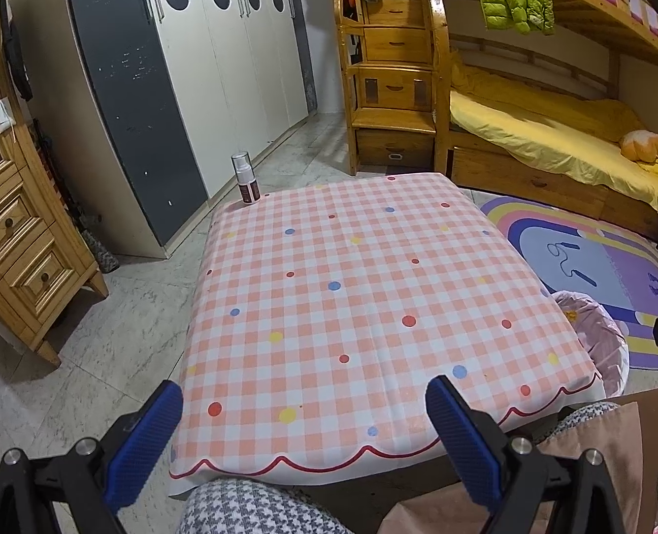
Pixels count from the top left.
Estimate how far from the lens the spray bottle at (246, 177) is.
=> 20.1 inches.
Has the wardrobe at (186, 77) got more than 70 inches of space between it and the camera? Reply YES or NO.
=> NO.
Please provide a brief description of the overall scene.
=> The scene shows a bedroom with a table covered by a pink and white checked cloth in the centre, on which a small bottle stands near the far left corner. Around it are a white and dark grey wardrobe, a wooden chest of drawers, and a wooden bunk bed with yellow bedding. A colourful rug lies on the pale tiled floor beside the bed.
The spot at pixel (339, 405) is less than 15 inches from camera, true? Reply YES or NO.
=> YES.
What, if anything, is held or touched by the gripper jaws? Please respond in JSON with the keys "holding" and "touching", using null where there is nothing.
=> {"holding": null, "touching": null}
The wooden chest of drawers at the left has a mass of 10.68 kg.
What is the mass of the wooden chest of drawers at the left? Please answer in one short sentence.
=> The wooden chest of drawers at the left has a mass of 10.68 kg.
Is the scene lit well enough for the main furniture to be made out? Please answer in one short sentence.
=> Yes, the room is lit well enough for the main furniture to be seen clearly.
